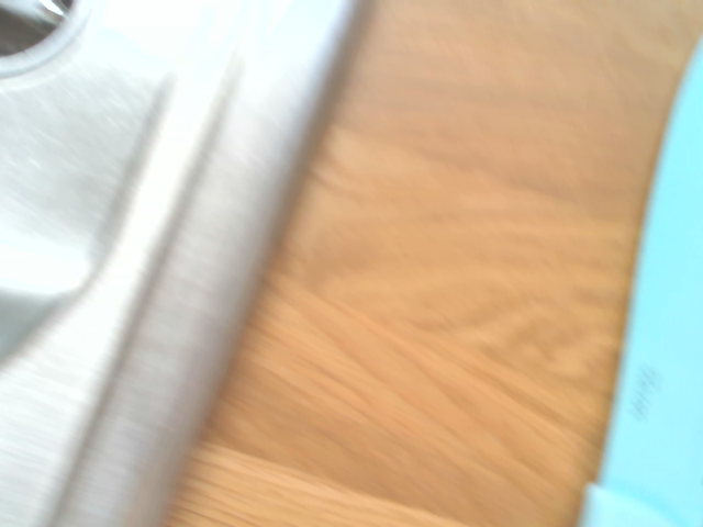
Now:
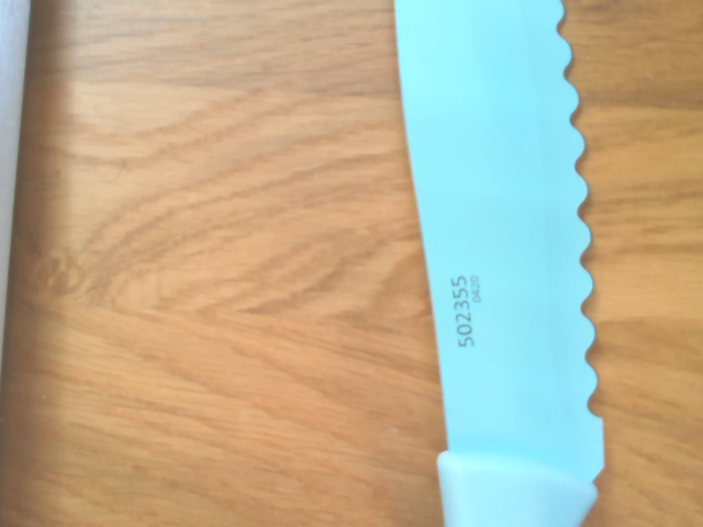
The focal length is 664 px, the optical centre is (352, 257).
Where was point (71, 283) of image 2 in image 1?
[293, 267]
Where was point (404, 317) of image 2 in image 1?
[523, 362]
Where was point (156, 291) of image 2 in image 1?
[351, 290]
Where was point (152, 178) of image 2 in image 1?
[371, 208]
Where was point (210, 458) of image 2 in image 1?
[354, 420]
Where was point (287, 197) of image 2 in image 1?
[464, 250]
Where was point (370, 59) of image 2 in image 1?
[554, 168]
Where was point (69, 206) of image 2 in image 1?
[308, 212]
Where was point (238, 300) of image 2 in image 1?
[407, 314]
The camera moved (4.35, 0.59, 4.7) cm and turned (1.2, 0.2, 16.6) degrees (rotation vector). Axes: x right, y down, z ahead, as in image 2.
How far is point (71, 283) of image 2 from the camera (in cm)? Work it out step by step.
Match in image 1: (293, 267)
Lens distortion: small
Corrected for the turn = (293, 267) rotated by (-1.2, -0.2, -16.6) degrees = (298, 298)
Parallax in x = 298 - 71 = 227 px
Pixels from centre = 298 - 352 = -54 px
Depth = (focal length * move right - pixels from centre * move ahead) / parallax = (664 * 4.35 - (-54) * 4.7) / 227 = (2888.4 - (-253.8)) / 227 = 3142.2 / 227 = 13.8 cm
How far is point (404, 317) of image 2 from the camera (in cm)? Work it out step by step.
Match in image 1: (523, 362)
Lens distortion: small
Corrected for the turn = (523, 362) rotated by (-1.2, -0.2, -16.6) degrees = (546, 323)
Parallax in x = 546 - 404 = 142 px
Pixels from centre = 546 - 352 = 194 px
Depth = (focal length * move right - pixels from centre * move ahead) / parallax = (664 * 4.35 - 194 * 4.7) / 142 = (2888.4 - 911.8) / 142 = 1976.6 / 142 = 13.9 cm
